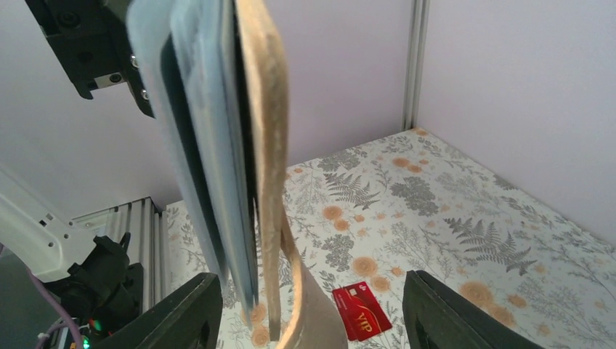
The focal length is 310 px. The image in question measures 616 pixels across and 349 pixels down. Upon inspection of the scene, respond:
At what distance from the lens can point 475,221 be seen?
23.21 inches

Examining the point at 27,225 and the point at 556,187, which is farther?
the point at 556,187

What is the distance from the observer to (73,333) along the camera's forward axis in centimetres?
41.7

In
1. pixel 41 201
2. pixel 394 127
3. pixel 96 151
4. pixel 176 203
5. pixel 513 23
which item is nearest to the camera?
pixel 41 201

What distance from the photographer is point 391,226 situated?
599 mm

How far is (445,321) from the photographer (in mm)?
66

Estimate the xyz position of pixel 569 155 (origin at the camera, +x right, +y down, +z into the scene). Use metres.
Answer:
(0.455, -0.039, 0.538)

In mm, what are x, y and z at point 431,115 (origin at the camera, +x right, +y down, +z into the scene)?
(329, -166, 841)

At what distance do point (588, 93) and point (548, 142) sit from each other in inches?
4.20

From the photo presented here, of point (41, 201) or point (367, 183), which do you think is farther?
point (367, 183)

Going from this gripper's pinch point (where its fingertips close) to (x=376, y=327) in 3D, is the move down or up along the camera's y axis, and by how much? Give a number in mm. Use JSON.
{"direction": "down", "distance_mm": 182}

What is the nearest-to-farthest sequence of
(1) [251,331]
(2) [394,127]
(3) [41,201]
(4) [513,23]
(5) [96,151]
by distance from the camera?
(3) [41,201] < (1) [251,331] < (4) [513,23] < (5) [96,151] < (2) [394,127]

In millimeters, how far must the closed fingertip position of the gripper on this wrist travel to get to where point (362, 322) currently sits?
407

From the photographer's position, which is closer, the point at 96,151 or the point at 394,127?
the point at 96,151

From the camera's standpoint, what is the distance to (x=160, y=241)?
0.629 meters

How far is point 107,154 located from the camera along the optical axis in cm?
65.5

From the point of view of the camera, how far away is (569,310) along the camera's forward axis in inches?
17.29

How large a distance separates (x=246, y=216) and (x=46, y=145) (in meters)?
0.729

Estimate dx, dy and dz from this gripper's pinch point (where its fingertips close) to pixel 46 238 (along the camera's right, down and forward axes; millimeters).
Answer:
(-308, 38, 264)

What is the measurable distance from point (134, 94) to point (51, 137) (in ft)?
1.954

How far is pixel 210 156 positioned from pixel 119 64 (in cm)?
13.3

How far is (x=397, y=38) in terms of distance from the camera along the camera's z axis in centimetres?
76.6

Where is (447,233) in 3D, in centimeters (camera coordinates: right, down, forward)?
(25.5, 10.4, 57.2)

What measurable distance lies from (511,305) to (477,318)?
498 mm

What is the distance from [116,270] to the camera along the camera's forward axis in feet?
1.420

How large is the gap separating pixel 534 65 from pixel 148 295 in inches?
30.73

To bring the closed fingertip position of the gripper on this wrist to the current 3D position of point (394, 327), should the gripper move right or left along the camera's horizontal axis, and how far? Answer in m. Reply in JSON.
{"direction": "right", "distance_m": 0.120}
